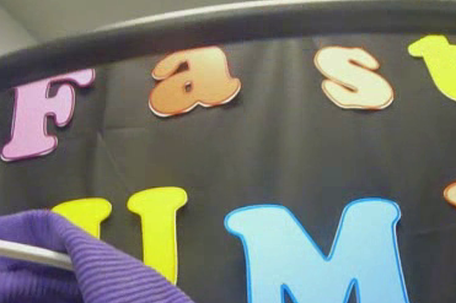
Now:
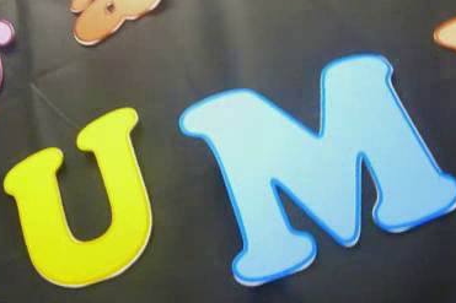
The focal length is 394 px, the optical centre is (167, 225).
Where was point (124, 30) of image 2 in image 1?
[195, 113]
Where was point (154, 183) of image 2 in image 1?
[186, 258]
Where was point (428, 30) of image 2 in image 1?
[441, 185]
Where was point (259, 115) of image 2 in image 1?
[287, 231]
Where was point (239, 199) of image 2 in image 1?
[253, 292]
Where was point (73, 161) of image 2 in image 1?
[119, 217]
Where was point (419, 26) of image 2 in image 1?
[436, 178]
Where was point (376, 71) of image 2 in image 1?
[387, 216]
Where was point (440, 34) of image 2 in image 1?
[449, 192]
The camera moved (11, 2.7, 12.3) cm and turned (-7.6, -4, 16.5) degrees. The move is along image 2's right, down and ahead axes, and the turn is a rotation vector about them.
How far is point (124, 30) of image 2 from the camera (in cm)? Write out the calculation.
Match in image 1: (195, 113)
Lens distortion: too large to triangulate
Depth ≈ 68.4 cm
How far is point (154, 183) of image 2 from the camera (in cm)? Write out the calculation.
Match in image 1: (186, 258)
Lens distortion: too large to triangulate
Depth ≈ 60.6 cm
